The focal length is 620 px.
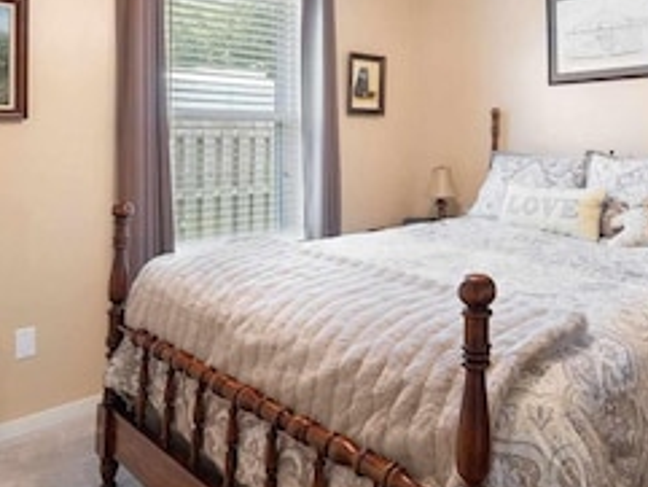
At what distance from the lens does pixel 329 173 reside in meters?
3.66

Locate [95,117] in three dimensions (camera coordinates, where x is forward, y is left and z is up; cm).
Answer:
(301, 100, 62)

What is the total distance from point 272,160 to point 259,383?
216cm

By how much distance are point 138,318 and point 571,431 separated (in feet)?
5.15

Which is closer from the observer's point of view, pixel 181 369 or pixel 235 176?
pixel 181 369

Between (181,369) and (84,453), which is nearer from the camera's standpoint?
(181,369)

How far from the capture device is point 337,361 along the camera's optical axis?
1506 mm

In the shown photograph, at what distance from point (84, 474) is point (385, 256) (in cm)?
138

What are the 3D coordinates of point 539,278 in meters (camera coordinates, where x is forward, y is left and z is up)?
(2.05, -0.75, -0.11)

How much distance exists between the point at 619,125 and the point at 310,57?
1807 mm

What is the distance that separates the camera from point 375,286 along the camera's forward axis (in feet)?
5.90

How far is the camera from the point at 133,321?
92.5 inches

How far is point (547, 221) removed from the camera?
279 cm

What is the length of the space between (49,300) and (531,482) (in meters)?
2.44

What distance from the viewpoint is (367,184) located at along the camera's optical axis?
4.05m

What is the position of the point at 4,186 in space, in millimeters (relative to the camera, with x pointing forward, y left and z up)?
(2840, 1278, 277)

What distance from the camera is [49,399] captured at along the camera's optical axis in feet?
10.2

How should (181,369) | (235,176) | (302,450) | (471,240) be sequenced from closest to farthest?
(302,450)
(181,369)
(471,240)
(235,176)

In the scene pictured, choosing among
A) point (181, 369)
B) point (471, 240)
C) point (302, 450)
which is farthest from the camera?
point (471, 240)

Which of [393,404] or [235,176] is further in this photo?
[235,176]

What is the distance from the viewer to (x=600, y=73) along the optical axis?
122 inches

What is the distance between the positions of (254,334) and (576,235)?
162 cm

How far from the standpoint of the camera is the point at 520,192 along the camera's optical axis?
297cm
